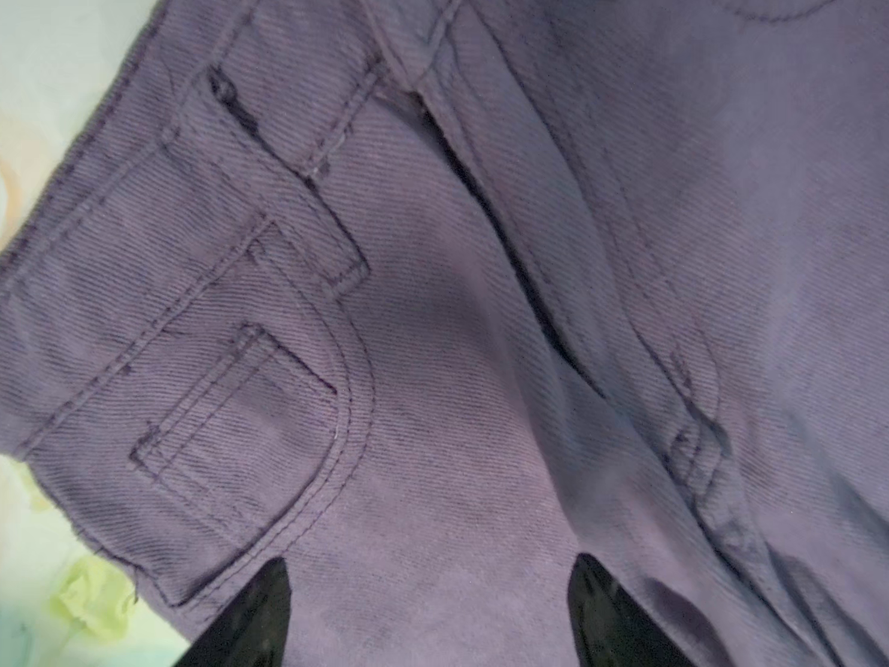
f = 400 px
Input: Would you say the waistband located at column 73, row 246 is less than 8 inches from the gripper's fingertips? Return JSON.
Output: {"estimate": true}
